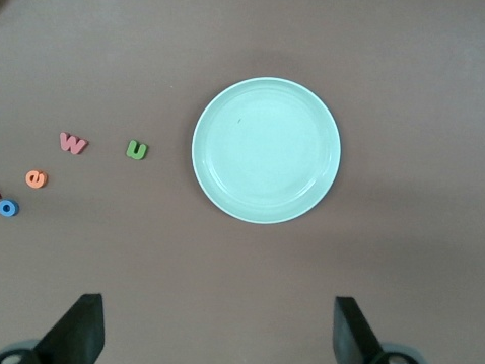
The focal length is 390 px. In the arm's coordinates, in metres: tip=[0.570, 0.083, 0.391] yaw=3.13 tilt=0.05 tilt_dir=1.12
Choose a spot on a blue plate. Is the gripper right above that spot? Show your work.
Blue plate: at (267, 141)
Where the gripper would land: (243, 160)
Offset right in the image ≈ 0.033 m
Offset up in the image ≈ 0.026 m
Image right, in the arm's axes = (cos(yaw), sin(yaw)) = (cos(3.13), sin(3.13)) = (-1.000, 0.012)
Image up, in the arm's axes = (-sin(yaw), cos(yaw)) = (-0.012, -1.000)
Move = offset right × image right + offset up × image up = 0.033 × (-1.000, 0.012) + 0.026 × (-0.012, -1.000) = (-0.033, -0.026) m
Goal = tip + move = (0.570, 0.083) + (-0.033, -0.026) = (0.537, 0.057) m
Distance to move = √((-0.033)² + (-0.026)²) = 0.042 m
Lined up (within 0.02 m)? 0.042 ≥ 0.02, so no
